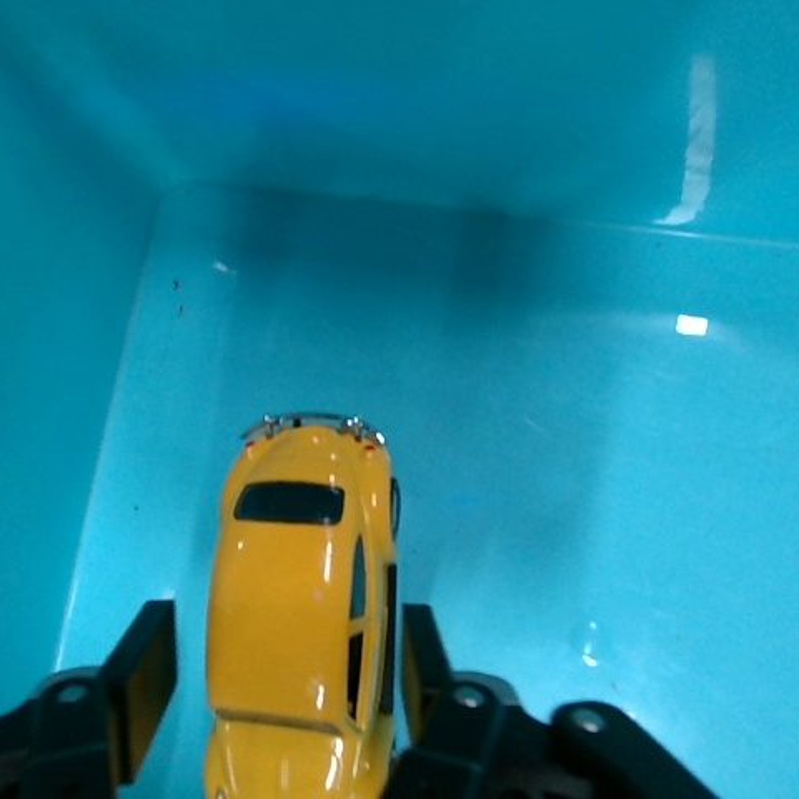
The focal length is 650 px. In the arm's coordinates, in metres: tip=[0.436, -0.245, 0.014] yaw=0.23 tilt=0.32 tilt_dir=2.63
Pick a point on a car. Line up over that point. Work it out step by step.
Car: pixel (295, 600)
Where the gripper would land: (291, 636)
Offset right in the picture ≈ 0.009 m
Offset up in the picture ≈ 0.014 m
Picture right, in the arm's axes = (cos(yaw), sin(yaw)) = (cos(0.23), sin(0.23)) = (0.974, 0.228)
Picture up, in the arm's axes = (-sin(yaw), cos(yaw)) = (-0.228, 0.974)
Move = offset right · picture right + offset up · picture up = 0.009 · (0.974, 0.228) + 0.014 · (-0.228, 0.974) = (0.006, 0.016) m
Goal = tip + move = (0.436, -0.245) + (0.006, 0.016) = (0.442, -0.229) m
Length of the move = √(0.006² + 0.016²) = 0.017 m
Lined up before the move (within 0.02 m)? 0.017 < 0.02, so yes
